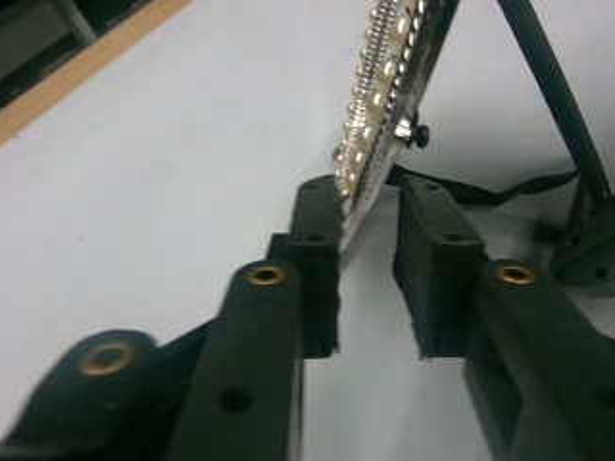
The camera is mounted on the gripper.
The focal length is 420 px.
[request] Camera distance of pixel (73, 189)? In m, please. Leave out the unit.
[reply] 0.253
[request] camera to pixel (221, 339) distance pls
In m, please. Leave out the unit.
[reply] 0.062
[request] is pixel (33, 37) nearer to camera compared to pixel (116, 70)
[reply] No
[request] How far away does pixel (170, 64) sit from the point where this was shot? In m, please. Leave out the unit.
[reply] 0.327
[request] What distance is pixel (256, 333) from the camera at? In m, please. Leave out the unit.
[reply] 0.063
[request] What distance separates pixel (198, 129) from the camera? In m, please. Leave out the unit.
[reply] 0.262
